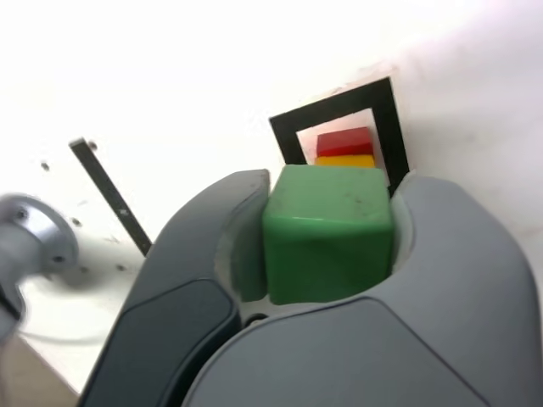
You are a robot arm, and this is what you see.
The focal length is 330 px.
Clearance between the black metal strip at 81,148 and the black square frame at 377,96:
17.2cm
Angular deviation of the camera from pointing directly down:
30°
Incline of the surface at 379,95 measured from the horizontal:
1°
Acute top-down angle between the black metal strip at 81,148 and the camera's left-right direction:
68°
